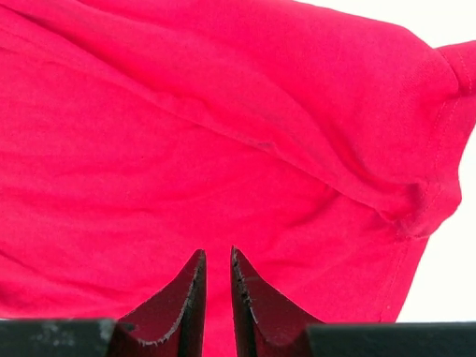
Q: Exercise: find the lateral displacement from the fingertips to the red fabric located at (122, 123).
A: left: 2.9 in
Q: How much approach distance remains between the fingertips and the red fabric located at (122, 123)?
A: 5.6 in
